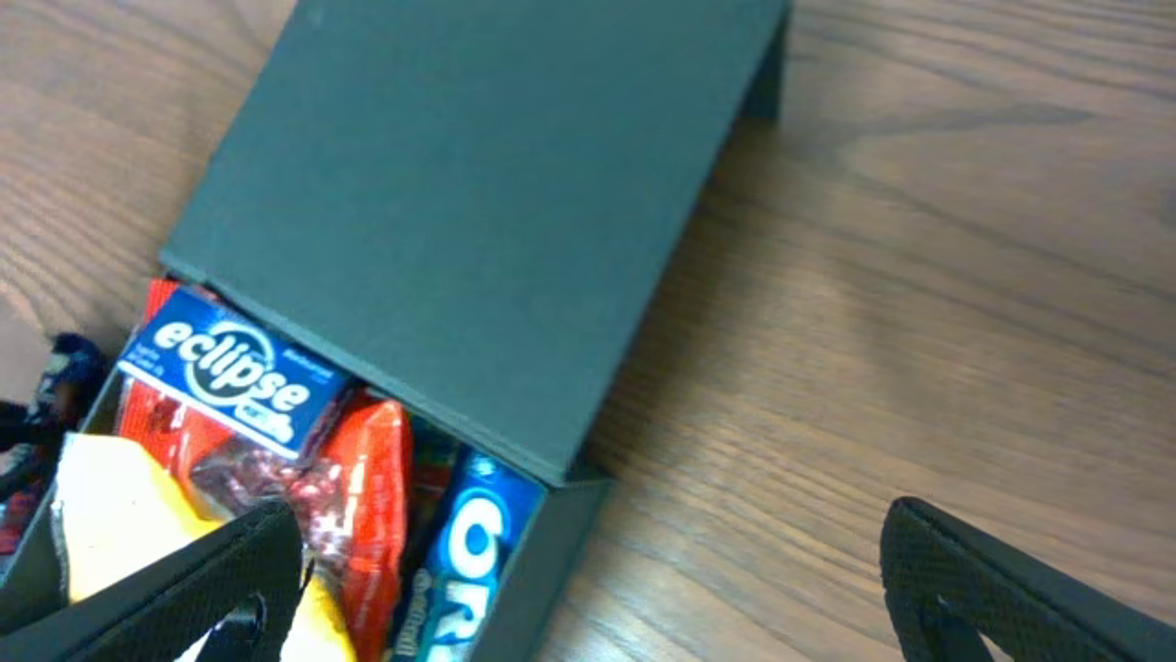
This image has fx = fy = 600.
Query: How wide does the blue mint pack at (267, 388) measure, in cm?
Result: Roughly 3.7 cm
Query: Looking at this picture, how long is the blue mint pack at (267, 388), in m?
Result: Roughly 0.079 m
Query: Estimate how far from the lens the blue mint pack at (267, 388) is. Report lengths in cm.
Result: Roughly 22.2 cm
